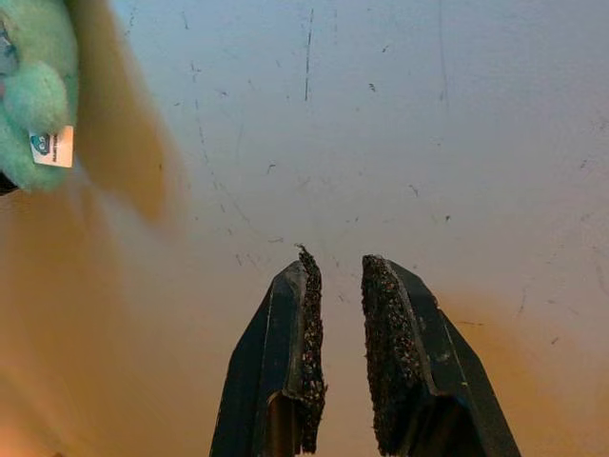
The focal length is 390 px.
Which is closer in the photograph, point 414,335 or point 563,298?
point 414,335

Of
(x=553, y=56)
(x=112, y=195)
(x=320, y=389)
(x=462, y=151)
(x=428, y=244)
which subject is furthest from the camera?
(x=112, y=195)

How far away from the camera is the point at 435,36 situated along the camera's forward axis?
0.116 meters

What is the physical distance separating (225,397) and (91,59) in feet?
0.592

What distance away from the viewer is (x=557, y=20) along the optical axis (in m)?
0.103

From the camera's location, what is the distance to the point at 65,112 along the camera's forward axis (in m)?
0.174

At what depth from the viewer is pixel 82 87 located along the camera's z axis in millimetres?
195

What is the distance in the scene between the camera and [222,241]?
0.696 feet

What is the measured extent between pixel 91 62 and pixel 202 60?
0.212ft

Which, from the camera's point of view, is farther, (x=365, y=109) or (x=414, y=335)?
(x=365, y=109)

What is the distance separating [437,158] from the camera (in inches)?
5.35

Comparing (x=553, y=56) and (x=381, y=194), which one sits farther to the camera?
(x=381, y=194)

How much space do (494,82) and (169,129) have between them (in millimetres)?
142

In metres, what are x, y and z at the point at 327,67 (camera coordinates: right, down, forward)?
(0.008, -0.056, 0.137)

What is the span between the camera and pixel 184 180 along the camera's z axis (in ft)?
0.663

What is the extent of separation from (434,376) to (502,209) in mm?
87

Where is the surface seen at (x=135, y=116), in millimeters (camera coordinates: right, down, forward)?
(-84, -53, 192)

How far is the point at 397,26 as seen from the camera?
12.0cm

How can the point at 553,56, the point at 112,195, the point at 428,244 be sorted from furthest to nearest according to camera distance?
1. the point at 112,195
2. the point at 428,244
3. the point at 553,56

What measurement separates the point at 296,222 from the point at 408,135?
69 millimetres

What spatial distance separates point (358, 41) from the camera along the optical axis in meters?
0.128

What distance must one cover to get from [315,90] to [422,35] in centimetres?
4.3

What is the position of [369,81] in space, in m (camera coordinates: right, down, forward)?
(0.022, -0.049, 0.133)
